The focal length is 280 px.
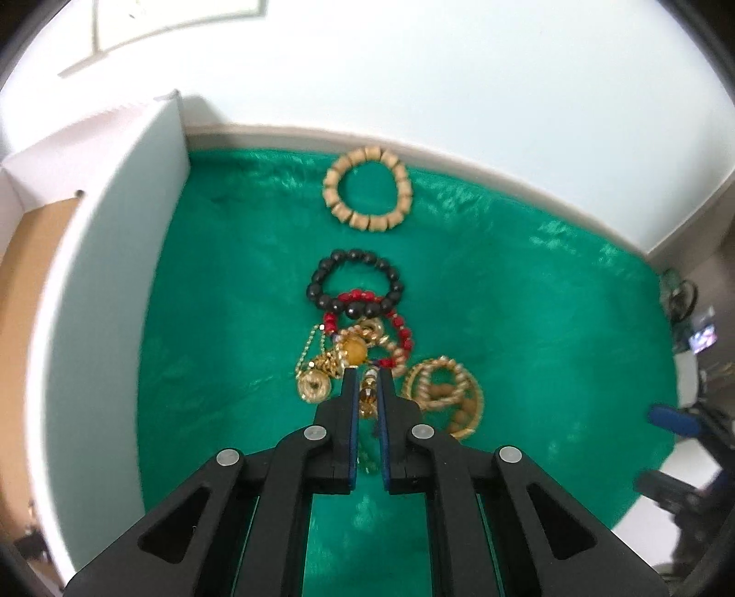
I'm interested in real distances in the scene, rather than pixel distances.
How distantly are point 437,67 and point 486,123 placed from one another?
0.09 m

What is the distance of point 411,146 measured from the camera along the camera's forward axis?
10.66 inches

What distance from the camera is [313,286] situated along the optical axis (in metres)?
0.22

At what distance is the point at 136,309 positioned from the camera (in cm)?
15.7

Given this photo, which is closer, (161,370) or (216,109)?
(161,370)

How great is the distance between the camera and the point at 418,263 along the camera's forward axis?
0.862 ft

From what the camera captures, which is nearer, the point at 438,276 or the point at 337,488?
the point at 337,488

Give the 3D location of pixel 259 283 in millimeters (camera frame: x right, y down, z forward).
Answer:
(-84, -17, 214)

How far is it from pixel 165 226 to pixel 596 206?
1.957 feet

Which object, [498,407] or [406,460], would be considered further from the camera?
[498,407]

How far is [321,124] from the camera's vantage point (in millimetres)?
241

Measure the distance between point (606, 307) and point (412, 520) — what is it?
427 millimetres

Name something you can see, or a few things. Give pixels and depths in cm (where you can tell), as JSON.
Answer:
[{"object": "black bead bracelet", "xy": [355, 285]}, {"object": "white open box", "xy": [115, 275]}, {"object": "gold pendant", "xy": [313, 387], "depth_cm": 18.9}, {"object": "red bead bracelet", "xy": [405, 336]}, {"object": "gold bangle", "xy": [472, 403]}, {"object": "tan wooden bracelet", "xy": [367, 193]}]

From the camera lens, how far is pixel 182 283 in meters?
0.19

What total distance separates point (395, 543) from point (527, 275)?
31.2 cm

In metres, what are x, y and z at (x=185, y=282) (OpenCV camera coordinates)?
(-0.144, -0.018, 0.196)

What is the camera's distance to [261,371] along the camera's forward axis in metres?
0.19

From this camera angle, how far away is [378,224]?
26.0 cm
